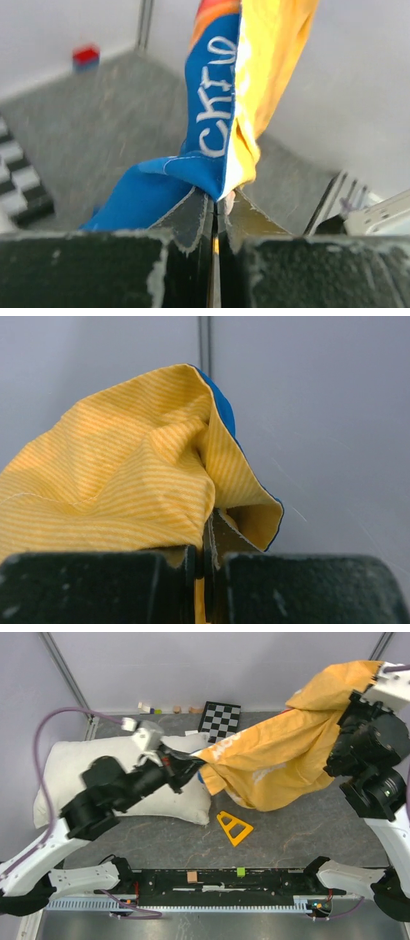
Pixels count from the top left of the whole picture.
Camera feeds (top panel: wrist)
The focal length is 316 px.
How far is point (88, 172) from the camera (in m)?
0.639
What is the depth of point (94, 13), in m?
0.817
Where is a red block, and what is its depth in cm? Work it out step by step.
Pixel: (85, 54)
Opposite edges: (73, 62), (99, 53)
Size in the image = sqrt((99 - 73)**2 + (62 - 53)**2) = 28 px
Physical size ~ 7.4 cm
Depth = focal length * physical size / size in the image = 316 * 7.4 / 28 = 83.5 cm
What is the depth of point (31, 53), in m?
0.728
